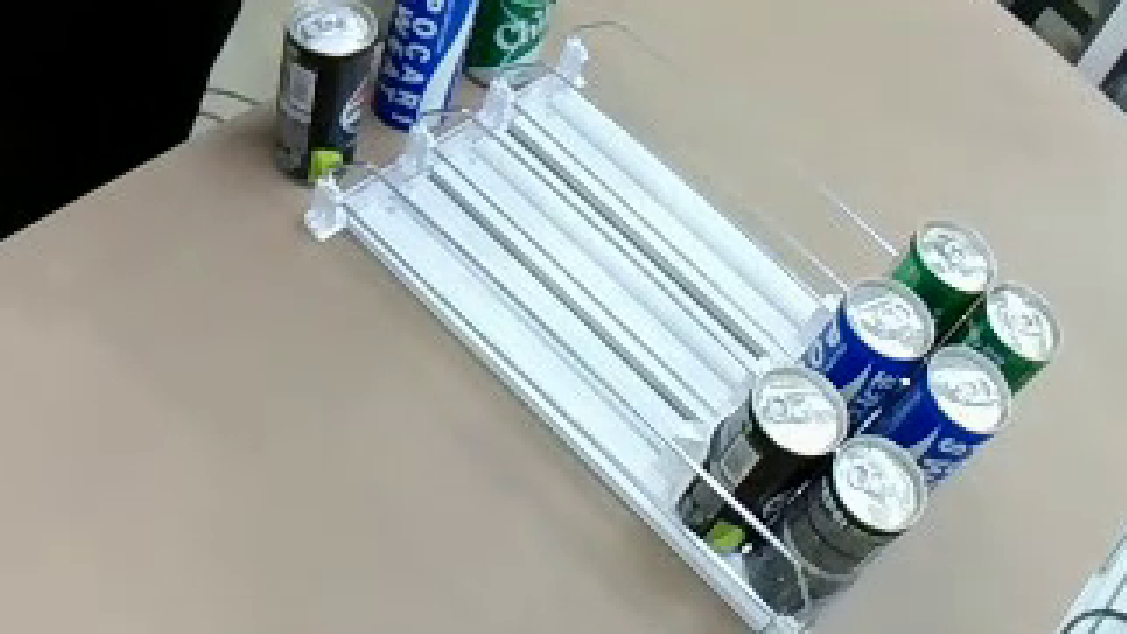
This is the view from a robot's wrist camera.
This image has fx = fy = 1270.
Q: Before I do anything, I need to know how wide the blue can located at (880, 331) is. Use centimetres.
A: 6.3 cm
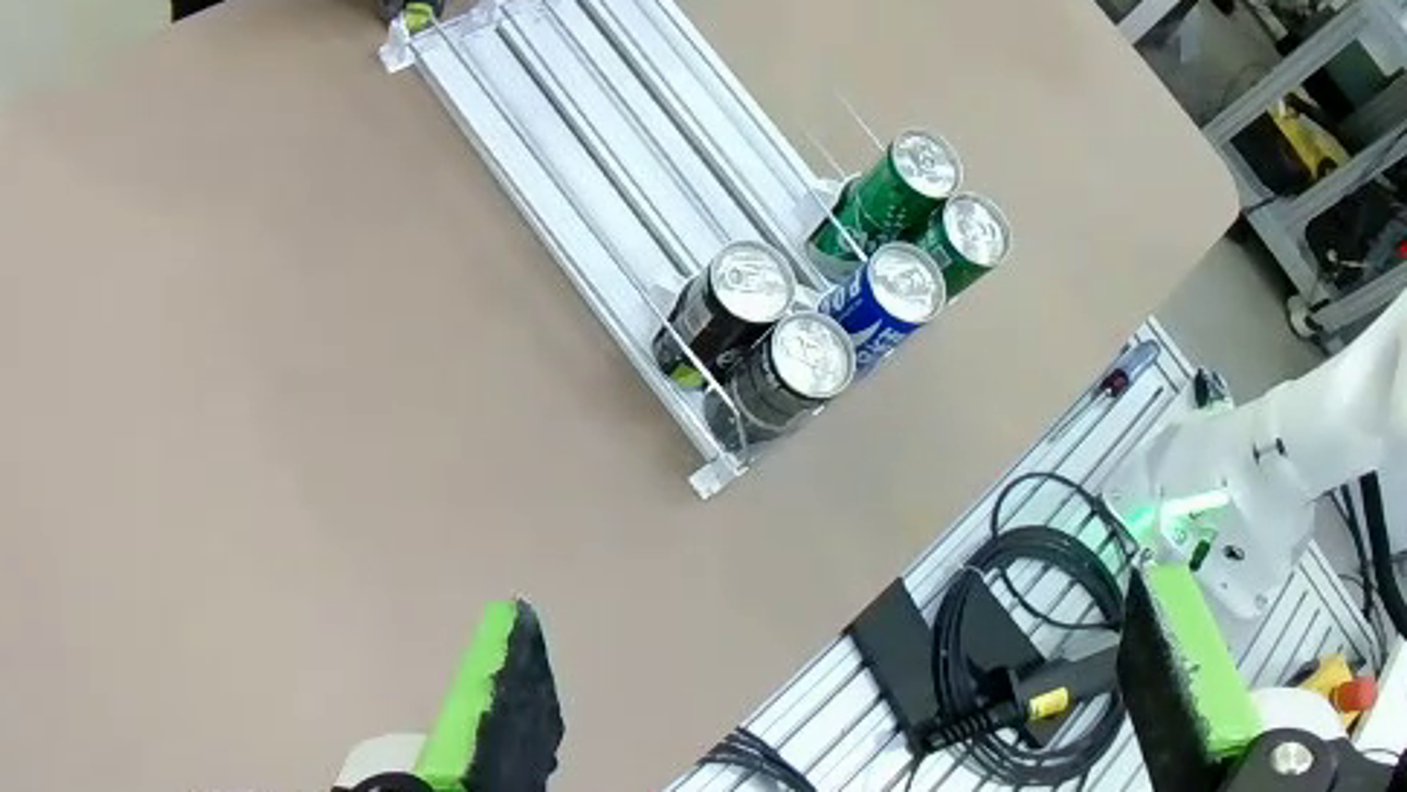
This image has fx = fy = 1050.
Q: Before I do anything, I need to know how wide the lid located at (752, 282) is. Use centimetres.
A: 4.9 cm
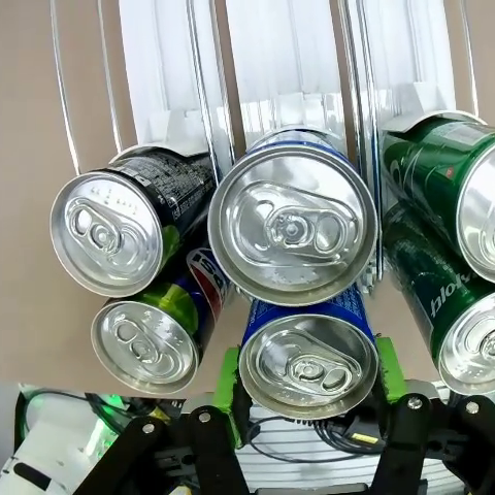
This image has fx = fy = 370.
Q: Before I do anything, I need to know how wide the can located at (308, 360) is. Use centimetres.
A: 4.6 cm
